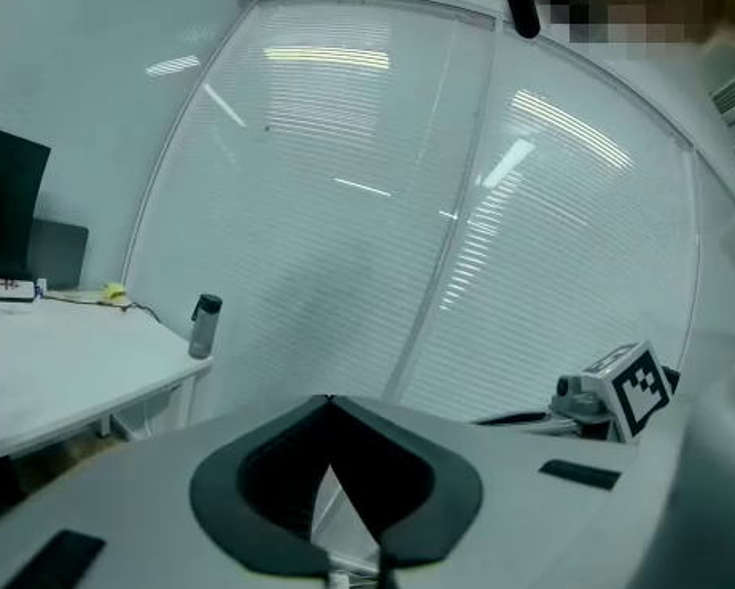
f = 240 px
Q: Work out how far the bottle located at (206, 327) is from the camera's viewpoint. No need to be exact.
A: The distance from the camera to the bottle located at (206, 327) is 64 centimeters.
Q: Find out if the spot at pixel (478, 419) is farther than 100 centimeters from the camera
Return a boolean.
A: False
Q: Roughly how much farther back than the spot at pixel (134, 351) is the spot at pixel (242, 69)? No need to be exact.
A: Along the optical axis, the spot at pixel (242, 69) is offset behind the spot at pixel (134, 351) by 20 centimeters.
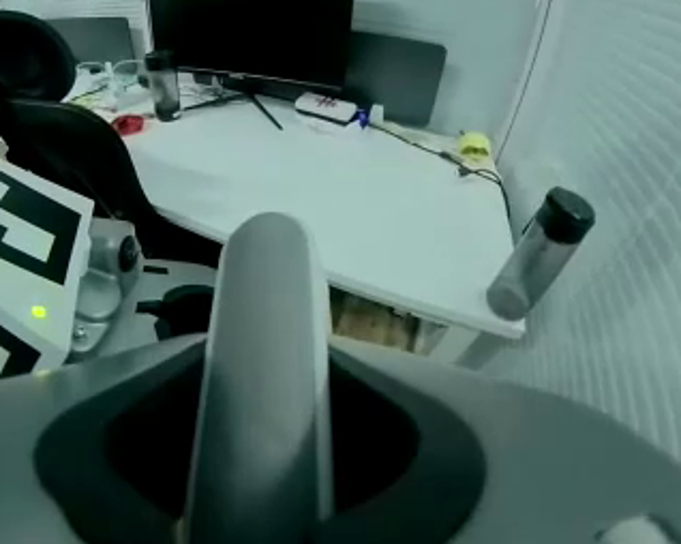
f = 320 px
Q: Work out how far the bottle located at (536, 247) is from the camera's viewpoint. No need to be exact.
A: The distance from the camera to the bottle located at (536, 247) is 43 centimeters.
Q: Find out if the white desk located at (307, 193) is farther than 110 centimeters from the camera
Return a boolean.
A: False
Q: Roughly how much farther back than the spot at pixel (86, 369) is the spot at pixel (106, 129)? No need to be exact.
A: Along the optical axis, the spot at pixel (106, 129) is offset behind the spot at pixel (86, 369) by 25 centimeters.
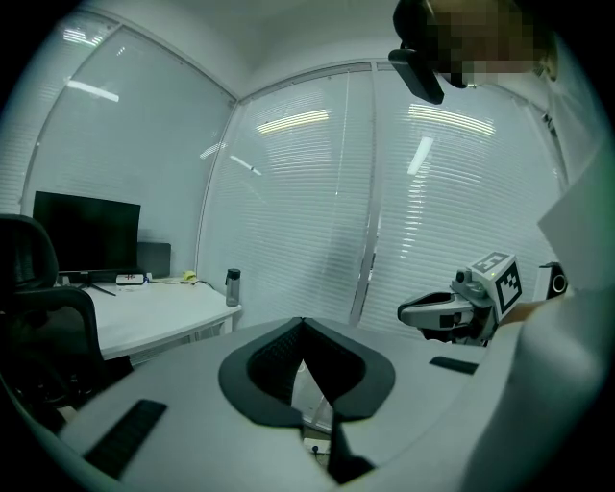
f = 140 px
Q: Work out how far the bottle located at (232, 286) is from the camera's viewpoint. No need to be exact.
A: The distance from the camera to the bottle located at (232, 286) is 71 centimeters.
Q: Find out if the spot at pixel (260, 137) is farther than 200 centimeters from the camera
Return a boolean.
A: False
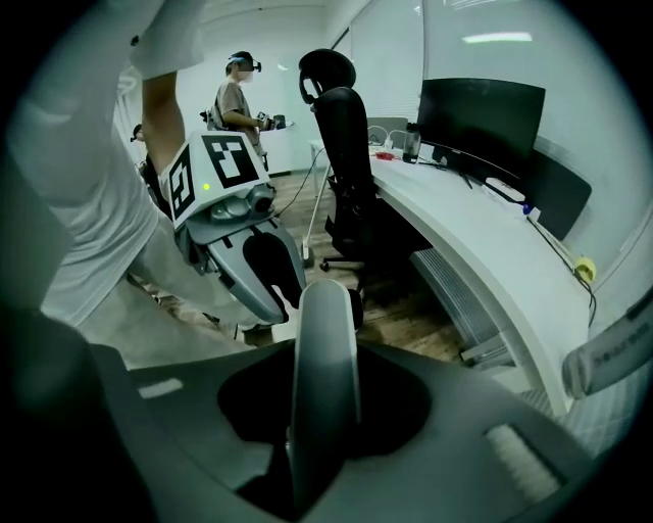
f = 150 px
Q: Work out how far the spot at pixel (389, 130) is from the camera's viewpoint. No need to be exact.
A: The distance from the camera to the spot at pixel (389, 130) is 97 centimeters.
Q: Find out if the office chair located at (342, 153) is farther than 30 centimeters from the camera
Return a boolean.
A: True
